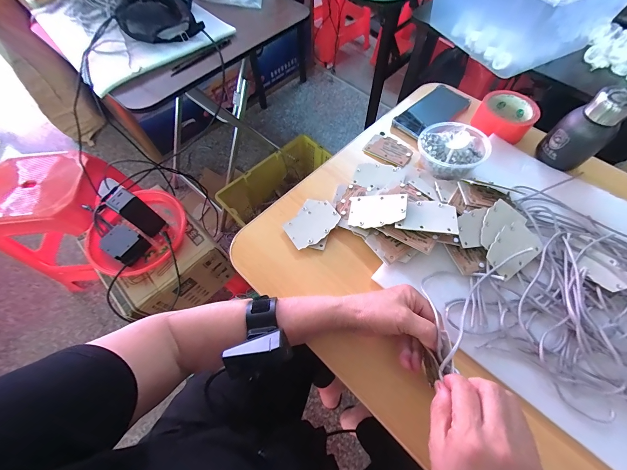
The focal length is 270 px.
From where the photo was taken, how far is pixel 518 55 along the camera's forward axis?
0.547 meters

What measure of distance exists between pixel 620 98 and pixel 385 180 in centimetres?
33.7

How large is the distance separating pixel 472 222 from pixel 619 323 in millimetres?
210

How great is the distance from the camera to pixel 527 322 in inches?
13.61

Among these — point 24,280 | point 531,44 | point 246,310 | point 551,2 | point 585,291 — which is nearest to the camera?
point 246,310

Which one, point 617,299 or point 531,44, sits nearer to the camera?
point 617,299

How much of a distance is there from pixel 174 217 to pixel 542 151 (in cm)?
81.5

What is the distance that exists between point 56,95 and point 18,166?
0.784 metres

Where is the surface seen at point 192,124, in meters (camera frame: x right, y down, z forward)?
(-0.608, -0.557, 1.376)

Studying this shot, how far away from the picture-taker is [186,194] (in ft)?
4.492

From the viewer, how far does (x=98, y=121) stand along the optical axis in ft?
4.738

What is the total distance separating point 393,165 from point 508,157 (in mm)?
206

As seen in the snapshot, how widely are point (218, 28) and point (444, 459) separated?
922 mm

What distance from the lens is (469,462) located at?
0.676 feet

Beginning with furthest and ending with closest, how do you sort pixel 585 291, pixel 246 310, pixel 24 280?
1. pixel 24 280
2. pixel 585 291
3. pixel 246 310

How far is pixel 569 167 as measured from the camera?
0.468 metres

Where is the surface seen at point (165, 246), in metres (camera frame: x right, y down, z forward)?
(-0.378, 0.028, 0.697)

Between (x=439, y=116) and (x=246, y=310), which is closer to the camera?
(x=246, y=310)

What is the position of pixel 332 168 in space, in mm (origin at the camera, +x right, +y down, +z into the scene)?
(34, -120, 491)

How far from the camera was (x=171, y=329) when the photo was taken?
0.307 metres

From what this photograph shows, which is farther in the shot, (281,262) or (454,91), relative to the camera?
(454,91)

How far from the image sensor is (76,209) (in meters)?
0.788

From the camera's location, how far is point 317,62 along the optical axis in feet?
5.698
